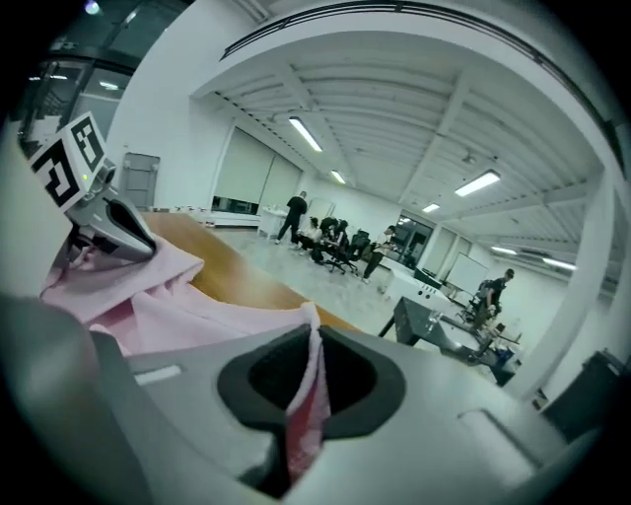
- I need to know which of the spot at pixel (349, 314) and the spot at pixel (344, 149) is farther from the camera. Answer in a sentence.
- The spot at pixel (344, 149) is further.
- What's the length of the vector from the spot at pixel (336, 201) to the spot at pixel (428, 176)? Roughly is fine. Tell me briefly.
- Estimated: 11 feet.
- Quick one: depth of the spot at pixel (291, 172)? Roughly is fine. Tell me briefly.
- About 17 feet.
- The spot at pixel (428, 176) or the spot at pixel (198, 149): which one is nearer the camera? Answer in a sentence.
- The spot at pixel (198, 149) is nearer the lens.
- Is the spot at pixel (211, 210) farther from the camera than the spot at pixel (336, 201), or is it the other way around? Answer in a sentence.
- The spot at pixel (336, 201) is the farther one.
